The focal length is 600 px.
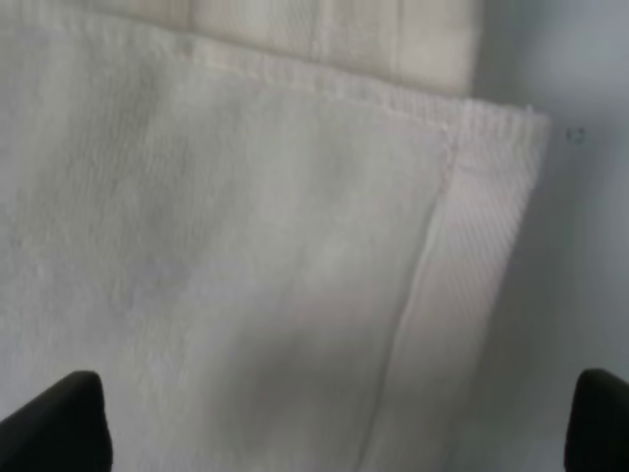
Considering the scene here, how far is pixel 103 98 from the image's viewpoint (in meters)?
0.15

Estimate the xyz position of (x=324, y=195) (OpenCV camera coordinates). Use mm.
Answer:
(2, -11, 151)

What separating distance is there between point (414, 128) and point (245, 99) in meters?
0.04

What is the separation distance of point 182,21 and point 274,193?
47 millimetres

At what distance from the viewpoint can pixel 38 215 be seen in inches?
6.13

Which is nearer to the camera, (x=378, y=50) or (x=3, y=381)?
(x=378, y=50)

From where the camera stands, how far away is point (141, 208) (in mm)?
154

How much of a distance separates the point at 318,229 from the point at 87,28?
0.07 meters

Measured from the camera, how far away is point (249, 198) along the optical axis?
6.01 inches

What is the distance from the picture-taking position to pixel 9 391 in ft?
0.58

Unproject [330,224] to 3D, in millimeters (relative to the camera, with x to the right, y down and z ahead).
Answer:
(4, -3, 152)

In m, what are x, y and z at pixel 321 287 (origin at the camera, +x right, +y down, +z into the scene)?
(0.001, 0.013, 0.155)

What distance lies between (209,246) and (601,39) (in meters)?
0.11

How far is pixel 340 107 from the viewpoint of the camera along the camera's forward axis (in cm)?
14.6

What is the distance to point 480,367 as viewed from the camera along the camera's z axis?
0.17 meters

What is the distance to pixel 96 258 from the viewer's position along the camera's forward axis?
15.8 cm

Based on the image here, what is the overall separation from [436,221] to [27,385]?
12.2 centimetres

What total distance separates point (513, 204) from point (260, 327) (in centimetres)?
7.1

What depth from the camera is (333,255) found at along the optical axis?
153 mm
